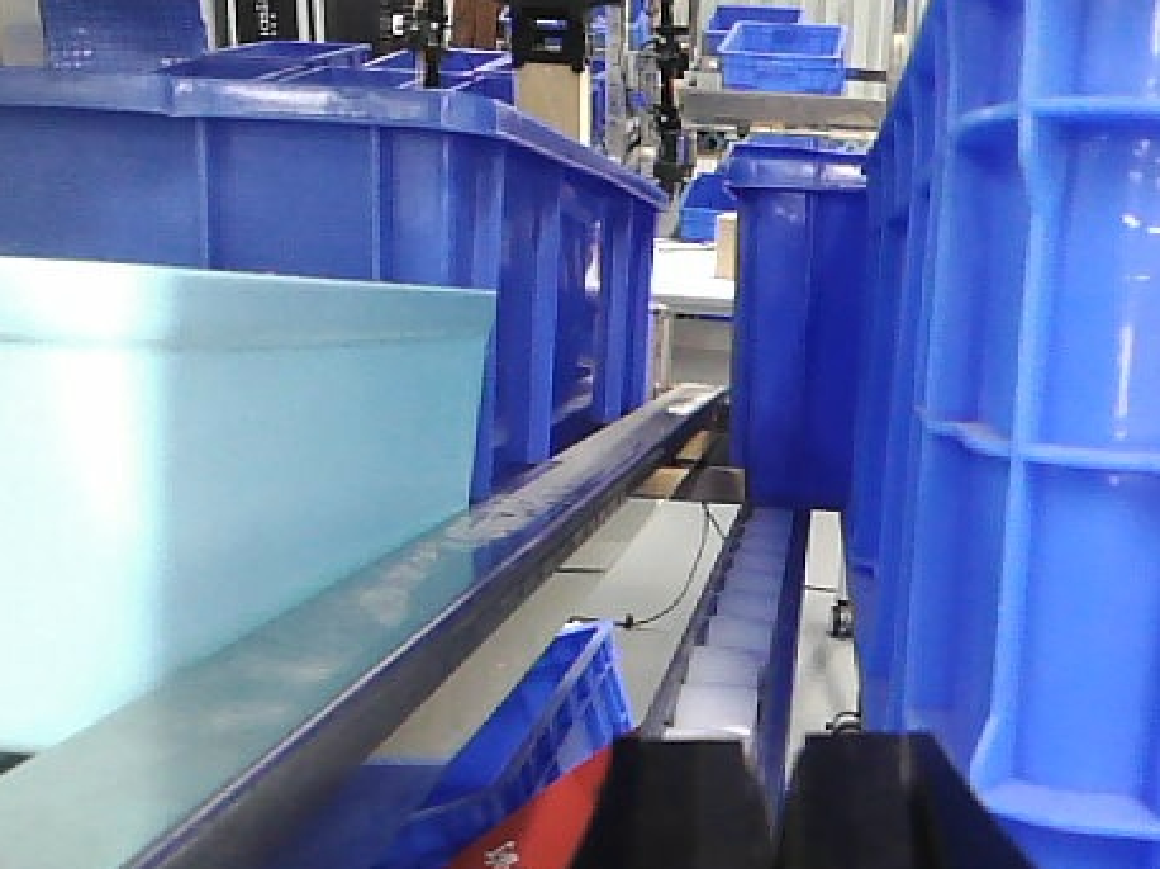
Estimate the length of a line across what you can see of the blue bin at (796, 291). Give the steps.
Real size ≈ 19.1 cm
Opposite edges: (796, 143), (796, 507)
Size in pixels = 507 − 143 = 364 px
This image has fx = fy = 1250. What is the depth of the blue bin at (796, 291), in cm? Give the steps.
Depth = focal length × real size / size in pixels = 1250 × 19.1 / 364 = 65.6 cm
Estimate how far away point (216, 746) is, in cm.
24.3
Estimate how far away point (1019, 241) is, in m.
0.198
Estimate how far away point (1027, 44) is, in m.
0.191
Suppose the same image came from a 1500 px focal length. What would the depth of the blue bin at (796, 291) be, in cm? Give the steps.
Depth = focal length × real size / size in pixels = 1500 × 19.1 / 364 = 78.7 cm
